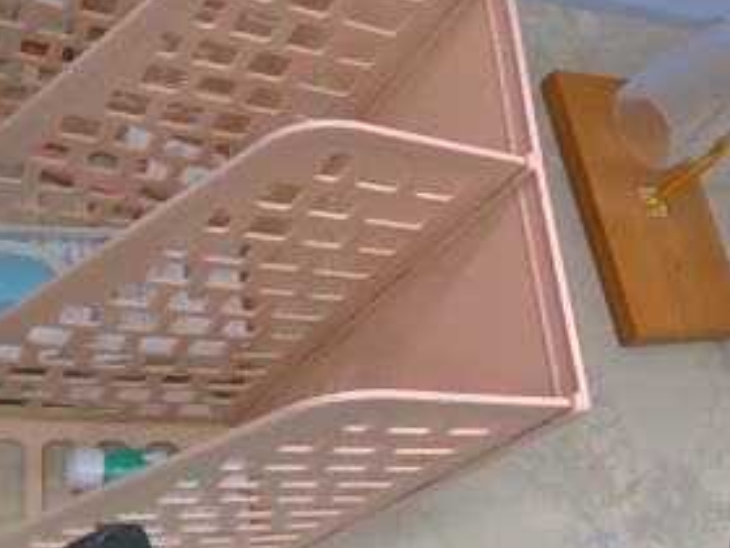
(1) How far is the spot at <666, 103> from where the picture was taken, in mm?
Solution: Approximately 658 mm.
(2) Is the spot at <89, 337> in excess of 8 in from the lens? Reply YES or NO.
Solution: YES
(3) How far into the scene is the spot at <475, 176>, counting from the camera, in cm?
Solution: I'd estimate 32.2 cm.
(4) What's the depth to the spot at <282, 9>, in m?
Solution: It's 0.369 m away.
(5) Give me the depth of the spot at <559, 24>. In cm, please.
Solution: It's 81.2 cm away.
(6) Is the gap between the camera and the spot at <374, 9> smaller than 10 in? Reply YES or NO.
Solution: NO
